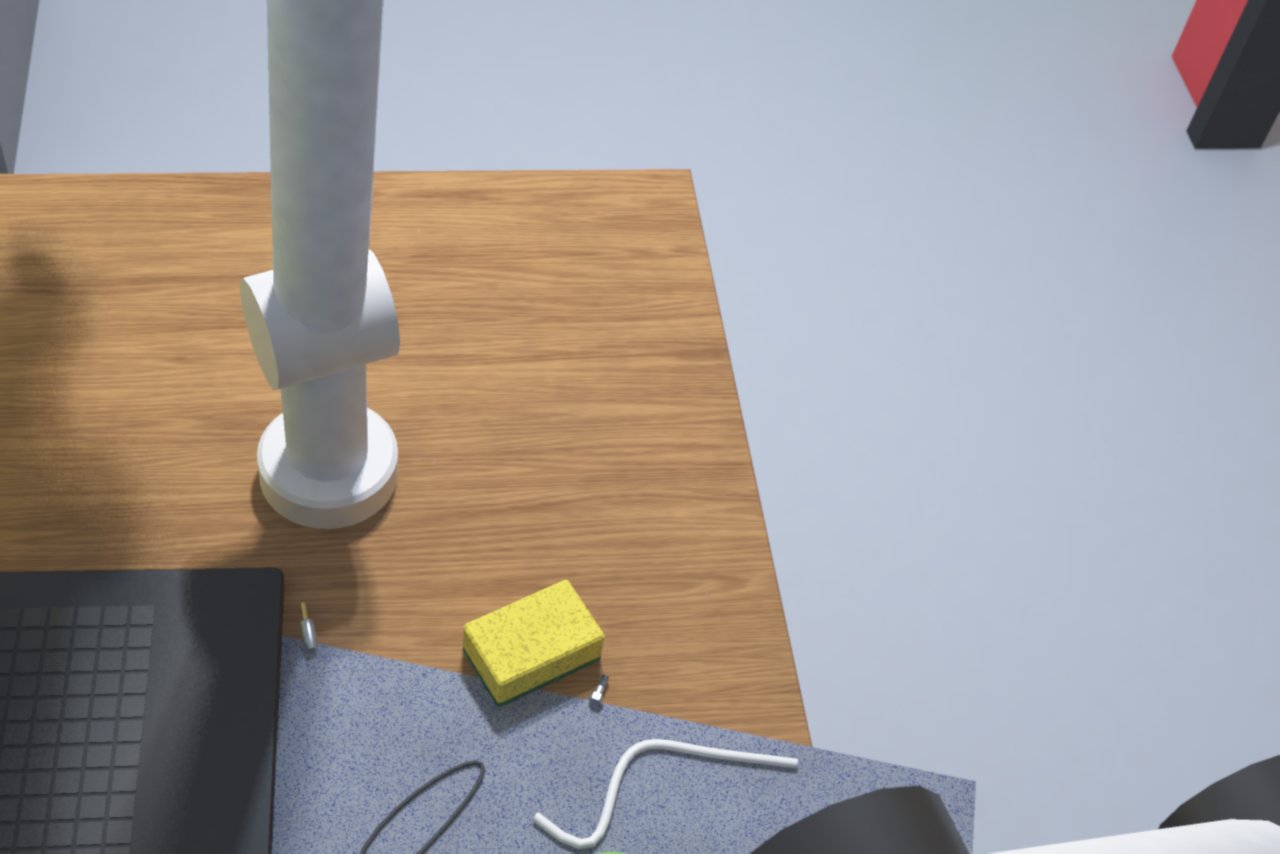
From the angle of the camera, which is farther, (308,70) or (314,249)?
(314,249)

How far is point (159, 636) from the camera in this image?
1218 mm

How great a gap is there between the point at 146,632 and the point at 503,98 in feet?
4.945

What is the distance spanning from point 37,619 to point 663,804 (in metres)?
0.473

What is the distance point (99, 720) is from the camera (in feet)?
3.844

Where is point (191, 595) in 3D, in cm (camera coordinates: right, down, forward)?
(-33.3, 12.5, 124.3)

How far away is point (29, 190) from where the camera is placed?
1.501m

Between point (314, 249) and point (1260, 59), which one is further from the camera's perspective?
point (1260, 59)

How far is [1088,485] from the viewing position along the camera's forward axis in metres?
2.210

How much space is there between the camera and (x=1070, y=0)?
113.64 inches

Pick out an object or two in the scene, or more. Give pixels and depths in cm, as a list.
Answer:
- sponge (532, 643): 122.2 cm
- bolt (598, 693): 123.1 cm

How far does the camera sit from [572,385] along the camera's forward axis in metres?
1.426

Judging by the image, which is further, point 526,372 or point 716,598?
point 526,372

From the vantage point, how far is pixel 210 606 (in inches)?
48.76

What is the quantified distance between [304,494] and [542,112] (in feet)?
4.545

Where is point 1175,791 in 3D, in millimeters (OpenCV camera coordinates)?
(620, 422, 1936)

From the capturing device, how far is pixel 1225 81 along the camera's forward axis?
100.93 inches

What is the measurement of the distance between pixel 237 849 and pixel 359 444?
1.044 feet
